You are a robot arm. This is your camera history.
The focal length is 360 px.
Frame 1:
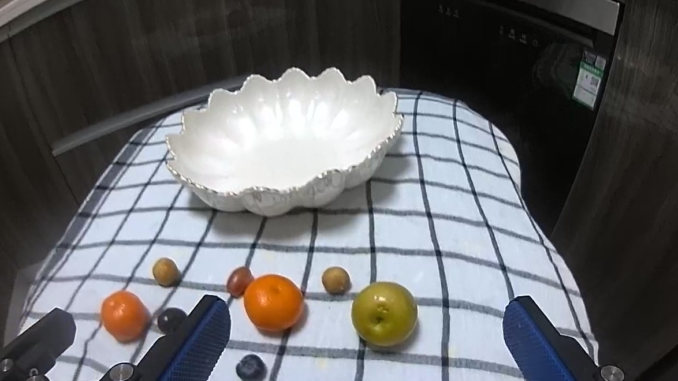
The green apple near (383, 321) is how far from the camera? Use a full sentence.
Looking through the camera, the green apple near (383, 321) is about 235 millimetres away.
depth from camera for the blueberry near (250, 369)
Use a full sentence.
The camera is separated from the blueberry near (250, 369) by 227 millimetres.
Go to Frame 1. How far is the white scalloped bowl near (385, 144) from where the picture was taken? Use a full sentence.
The estimated depth of the white scalloped bowl near (385, 144) from the camera is 352 millimetres.
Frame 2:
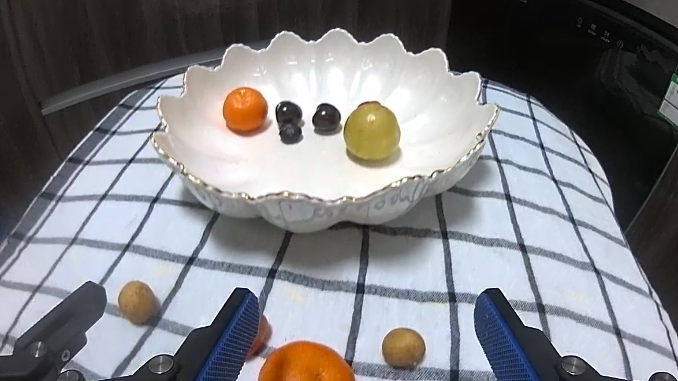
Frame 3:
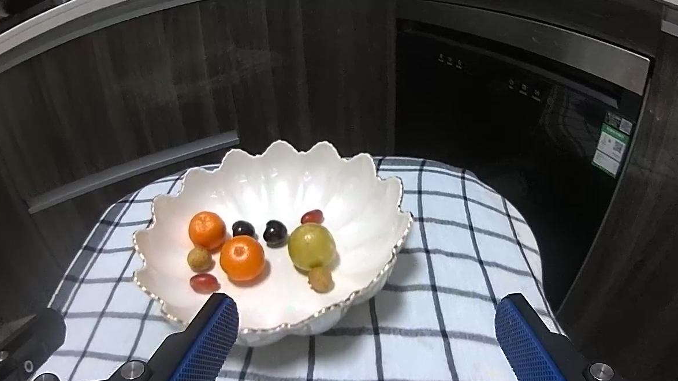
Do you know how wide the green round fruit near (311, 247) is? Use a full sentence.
The width across the green round fruit near (311, 247) works out to 46 millimetres.
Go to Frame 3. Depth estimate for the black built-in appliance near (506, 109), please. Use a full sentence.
The black built-in appliance near (506, 109) lies at roughly 577 millimetres from the camera.
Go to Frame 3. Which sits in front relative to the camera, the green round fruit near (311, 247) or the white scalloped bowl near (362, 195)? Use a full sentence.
Of the green round fruit near (311, 247) and the white scalloped bowl near (362, 195), the shallower in depth is the green round fruit.
